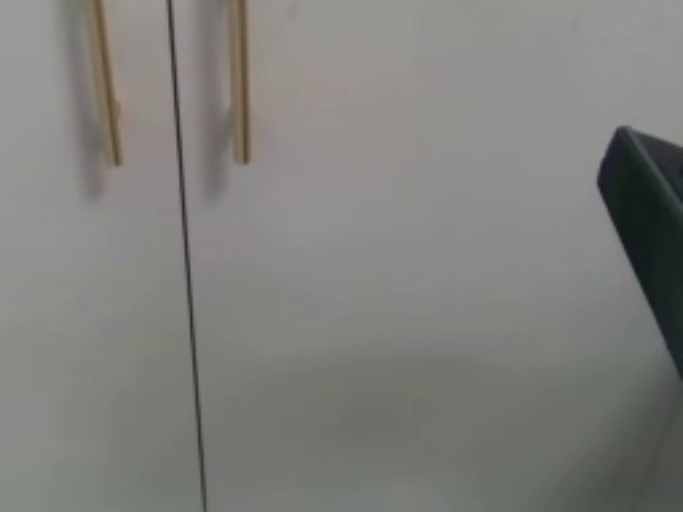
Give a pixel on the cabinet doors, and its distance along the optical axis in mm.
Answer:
[437,113], 559 mm

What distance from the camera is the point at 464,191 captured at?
604 millimetres

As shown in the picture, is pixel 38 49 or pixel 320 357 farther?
pixel 320 357

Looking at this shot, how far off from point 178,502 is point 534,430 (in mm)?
324

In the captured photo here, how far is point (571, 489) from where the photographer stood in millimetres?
860

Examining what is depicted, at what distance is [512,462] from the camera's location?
821 mm

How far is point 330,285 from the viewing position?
25.44 inches

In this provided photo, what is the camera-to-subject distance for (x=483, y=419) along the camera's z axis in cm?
77.4

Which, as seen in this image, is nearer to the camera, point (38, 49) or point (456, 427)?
point (38, 49)

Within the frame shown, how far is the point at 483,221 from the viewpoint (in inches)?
24.61

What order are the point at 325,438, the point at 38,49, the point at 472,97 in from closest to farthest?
the point at 38,49, the point at 472,97, the point at 325,438

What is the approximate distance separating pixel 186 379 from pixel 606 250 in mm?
330

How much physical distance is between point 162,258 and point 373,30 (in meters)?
0.219

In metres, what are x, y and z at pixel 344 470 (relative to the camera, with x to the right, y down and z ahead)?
(0.000, 0.190, 0.801)

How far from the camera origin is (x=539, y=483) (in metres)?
0.848

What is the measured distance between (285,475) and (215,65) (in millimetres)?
421

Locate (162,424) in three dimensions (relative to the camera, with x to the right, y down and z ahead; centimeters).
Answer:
(-15.1, 14.1, 72.9)

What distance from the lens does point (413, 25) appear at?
20.30 inches
